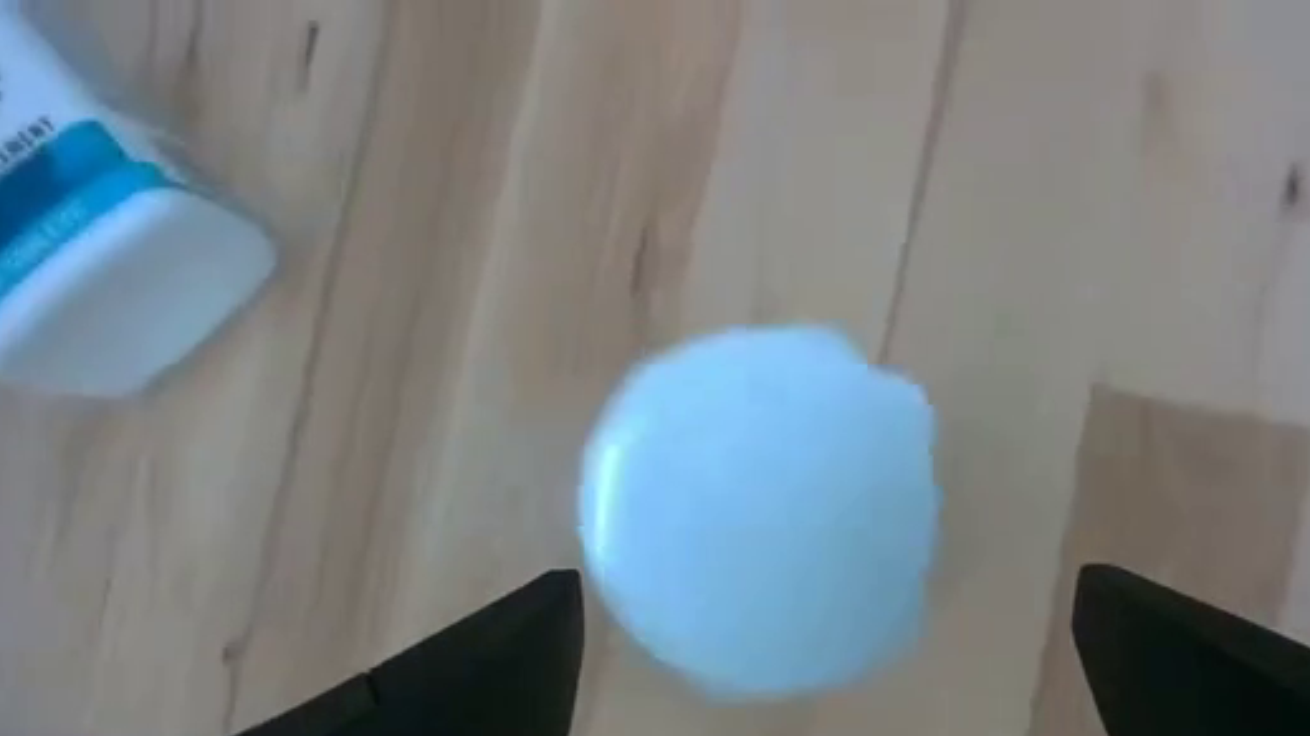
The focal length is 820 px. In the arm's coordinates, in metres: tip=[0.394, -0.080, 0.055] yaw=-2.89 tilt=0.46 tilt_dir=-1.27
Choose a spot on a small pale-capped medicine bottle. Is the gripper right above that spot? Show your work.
Small pale-capped medicine bottle: pixel (102, 264)
Where the gripper would land: (829, 606)
Error right in the picture ≈ -0.125 m
Error up in the picture ≈ 0.058 m
Picture right, in the arm's axes = (cos(yaw), sin(yaw)) = (cos(-2.89), sin(-2.89)) = (-0.969, -0.249)
Picture up, in the arm's axes = (-sin(yaw), cos(yaw)) = (0.249, -0.969)
Move = error right · picture right + error up · picture up = -0.125 · (-0.969, -0.249) + 0.058 · (0.249, -0.969) = (0.136, -0.025) m
Target = tip + move = (0.394, -0.080) + (0.136, -0.025) = (0.530, -0.105) m
Length of the move = √(0.136² + (-0.025)²) = 0.138 m
Lined up (within 0.02 m)? 0.138 ≥ 0.02, so no
